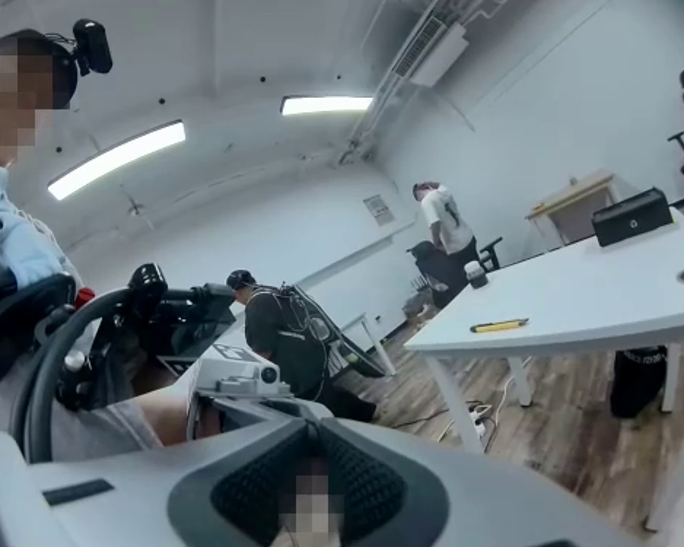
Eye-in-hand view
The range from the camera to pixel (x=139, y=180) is 1.7 m.
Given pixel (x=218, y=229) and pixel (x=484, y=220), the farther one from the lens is pixel (x=484, y=220).
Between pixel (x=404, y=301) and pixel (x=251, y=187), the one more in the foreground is pixel (x=251, y=187).
